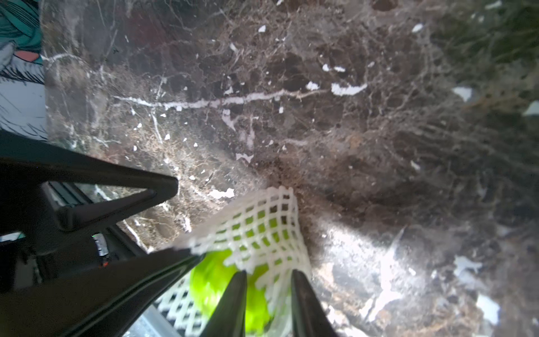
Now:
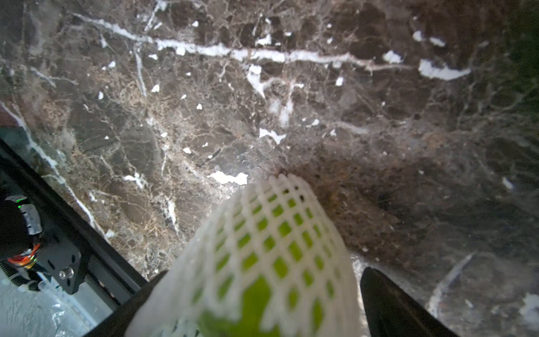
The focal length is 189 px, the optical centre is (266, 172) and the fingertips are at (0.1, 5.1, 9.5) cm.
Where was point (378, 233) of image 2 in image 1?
[331, 221]
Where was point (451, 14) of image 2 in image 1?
[344, 48]
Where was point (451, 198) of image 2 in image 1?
[377, 184]
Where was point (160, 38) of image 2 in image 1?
[166, 102]
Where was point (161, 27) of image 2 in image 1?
[165, 94]
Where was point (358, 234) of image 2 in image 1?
[316, 224]
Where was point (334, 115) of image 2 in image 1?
[282, 135]
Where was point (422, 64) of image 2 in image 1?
[333, 87]
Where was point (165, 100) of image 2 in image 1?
[174, 144]
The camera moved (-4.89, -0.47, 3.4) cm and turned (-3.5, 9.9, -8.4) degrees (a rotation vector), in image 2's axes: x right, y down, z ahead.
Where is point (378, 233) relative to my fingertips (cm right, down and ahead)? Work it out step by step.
In image 1: (331, 221)
Lens distortion: small
With the camera's turn undone = (331, 221) rotated by (3.5, -9.9, 8.4) degrees = (289, 213)
Disparity in x = 289 - 378 = -89 px
Pixels from centre = 289 - 266 = 23 px
Depth = (focal length · move right - pixels from centre · move ahead) / disparity = (189 · (-4.89) - 23 · 3.4) / (-89) = (-924.21 - 78.2) / (-89) = -1002.41 / (-89) = 11.3 cm
Right of the camera ≈ 6.7 cm
Down from the camera ≈ 3.3 cm
Offset = (right, down, depth) - fingertips = (6.7, 3.3, 11.3) - (0.1, 5.1, 9.5) = (6.6, -1.8, 1.8) cm
Would closing now pinch that exact spot? no
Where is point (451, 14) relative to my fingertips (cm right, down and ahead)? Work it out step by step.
In image 1: (344, 48)
Lens distortion: small
With the camera's turn undone = (344, 48) rotated by (3.5, -9.9, 8.4) degrees = (328, 50)
Disparity in x = 328 - 451 = -123 px
Pixels from centre = 328 - 266 = 62 px
Depth = (focal length · move right - pixels from centre · move ahead) / disparity = (189 · (-4.89) - 62 · 3.4) / (-123) = (-924.21 - 210.8) / (-123) = -1135.01 / (-123) = 9.2 cm
Right of the camera ≈ 9.0 cm
Down from the camera ≈ -7.2 cm
Offset = (right, down, depth) - fingertips = (9.0, -7.2, 9.2) - (0.1, 5.1, 9.5) = (8.9, -12.3, -0.3) cm
Would closing now pinch that exact spot? no
